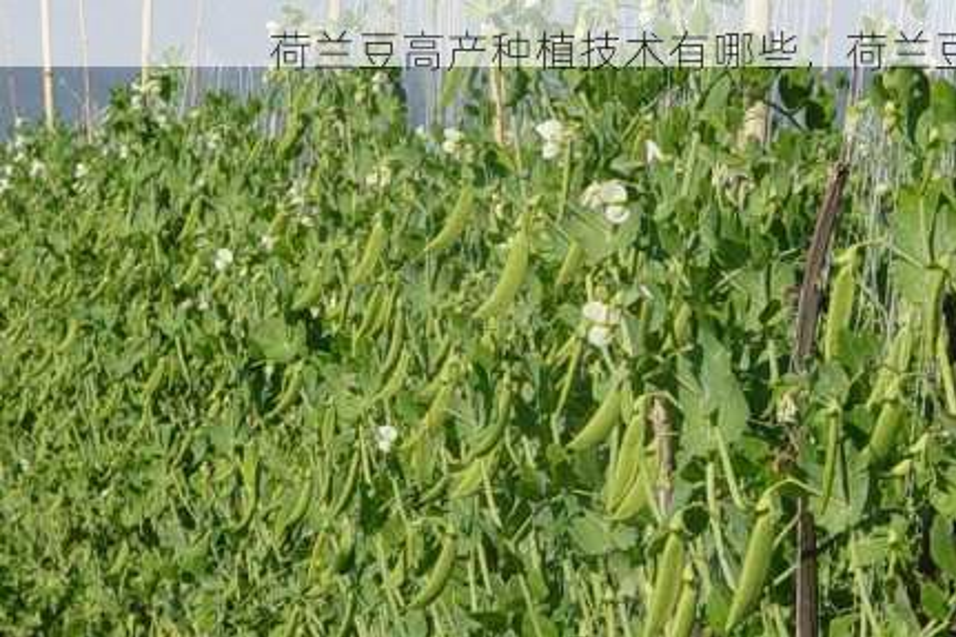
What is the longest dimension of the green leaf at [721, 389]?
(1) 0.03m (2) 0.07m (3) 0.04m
2
